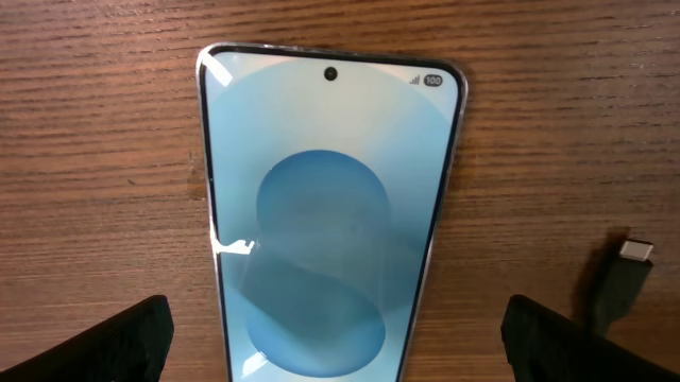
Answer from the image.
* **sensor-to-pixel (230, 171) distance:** 4.3 in.
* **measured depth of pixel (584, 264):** 4.8 in.
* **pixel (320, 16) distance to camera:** 3.6 in.
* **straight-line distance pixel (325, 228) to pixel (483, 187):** 2.1 in.
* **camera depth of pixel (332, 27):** 3.7 in.
